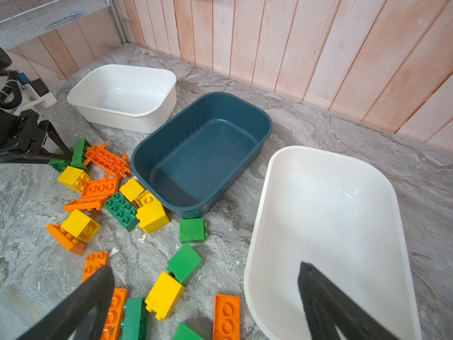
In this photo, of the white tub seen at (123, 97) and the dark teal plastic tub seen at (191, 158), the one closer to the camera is the dark teal plastic tub.
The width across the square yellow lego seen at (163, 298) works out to 37 millimeters.
